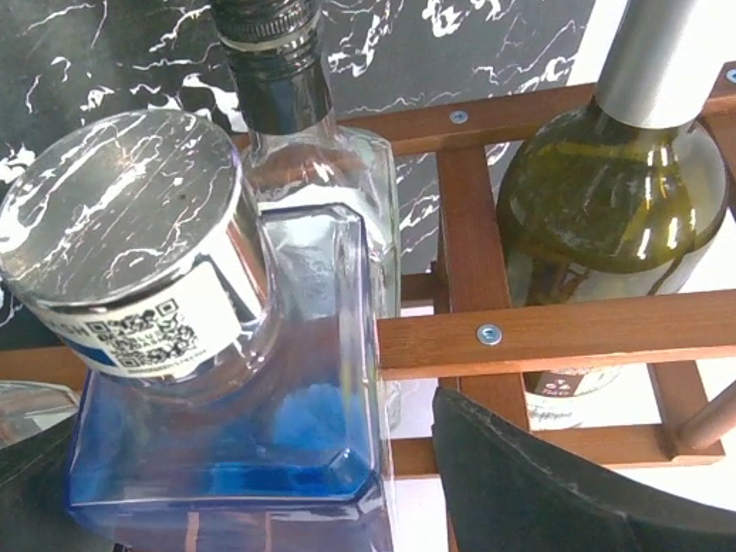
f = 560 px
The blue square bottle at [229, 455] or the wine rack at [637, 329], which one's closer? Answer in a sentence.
Looking at the wine rack at [637, 329] and the blue square bottle at [229, 455], what sits nearer the lens is the blue square bottle.
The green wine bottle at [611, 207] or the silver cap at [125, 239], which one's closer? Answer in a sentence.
Looking at the silver cap at [125, 239] and the green wine bottle at [611, 207], what sits nearer the lens is the silver cap.
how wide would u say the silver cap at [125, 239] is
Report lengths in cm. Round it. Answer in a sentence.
To fit around the silver cap at [125, 239], the fingers should spread 3 centimeters.
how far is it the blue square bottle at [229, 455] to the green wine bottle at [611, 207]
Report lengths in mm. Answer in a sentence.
The distance separating the blue square bottle at [229, 455] and the green wine bottle at [611, 207] is roughly 160 millimeters.
